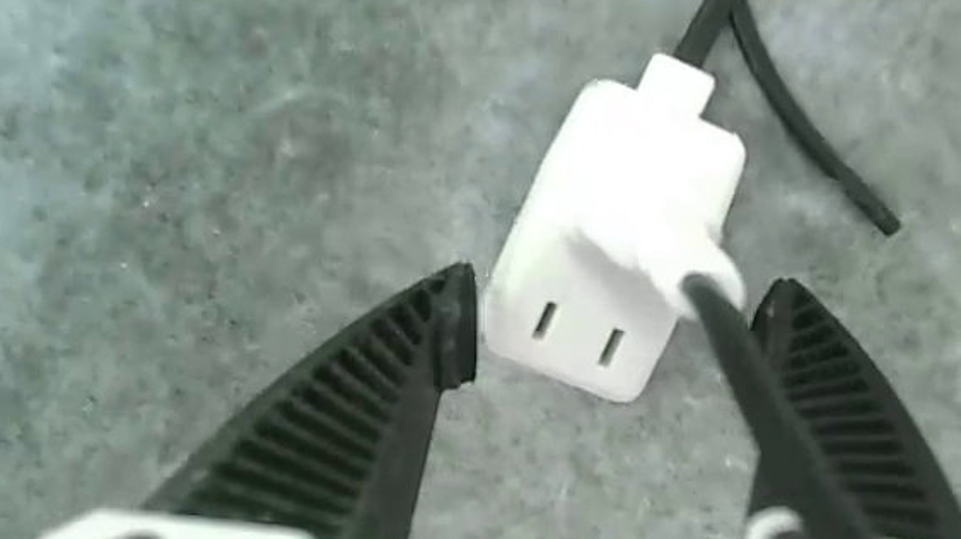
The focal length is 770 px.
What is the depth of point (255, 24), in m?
0.140
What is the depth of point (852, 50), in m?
0.139
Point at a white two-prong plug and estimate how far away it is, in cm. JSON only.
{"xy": [630, 197], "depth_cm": 11.8}
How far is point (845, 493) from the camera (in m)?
0.080
